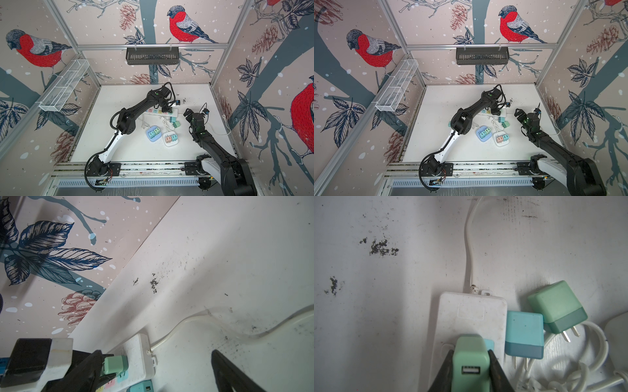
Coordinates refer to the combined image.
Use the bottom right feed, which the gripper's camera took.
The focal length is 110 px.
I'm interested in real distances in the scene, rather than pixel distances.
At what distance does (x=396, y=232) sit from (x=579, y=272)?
10.71 inches

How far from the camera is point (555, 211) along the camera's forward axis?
159 mm

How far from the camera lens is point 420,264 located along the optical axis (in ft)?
0.540

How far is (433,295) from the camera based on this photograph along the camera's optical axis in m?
0.158

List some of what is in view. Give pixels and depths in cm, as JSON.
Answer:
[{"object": "white power strip", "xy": [470, 314], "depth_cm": 12.2}, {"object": "loose blue plug", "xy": [524, 331], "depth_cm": 12.1}, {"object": "mint-green plug", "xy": [471, 359], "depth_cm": 7.3}, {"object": "loose green plug", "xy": [555, 304], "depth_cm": 12.4}]

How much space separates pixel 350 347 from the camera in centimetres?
15.9

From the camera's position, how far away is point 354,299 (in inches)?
6.55

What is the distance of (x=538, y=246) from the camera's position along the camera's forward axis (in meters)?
0.155

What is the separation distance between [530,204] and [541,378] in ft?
0.733

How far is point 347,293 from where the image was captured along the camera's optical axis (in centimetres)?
16.8

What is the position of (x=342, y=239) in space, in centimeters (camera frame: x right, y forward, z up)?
(-20.8, 17.8, 7.9)

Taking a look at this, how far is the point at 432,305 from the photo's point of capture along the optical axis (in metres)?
0.157

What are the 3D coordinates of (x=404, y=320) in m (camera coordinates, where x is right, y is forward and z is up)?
(-0.094, 0.158, -0.039)

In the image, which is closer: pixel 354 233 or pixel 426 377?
pixel 426 377

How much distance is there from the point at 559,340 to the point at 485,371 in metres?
0.125

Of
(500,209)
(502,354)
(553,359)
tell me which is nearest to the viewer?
(502,354)

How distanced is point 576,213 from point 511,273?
124mm

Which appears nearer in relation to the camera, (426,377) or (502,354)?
(502,354)
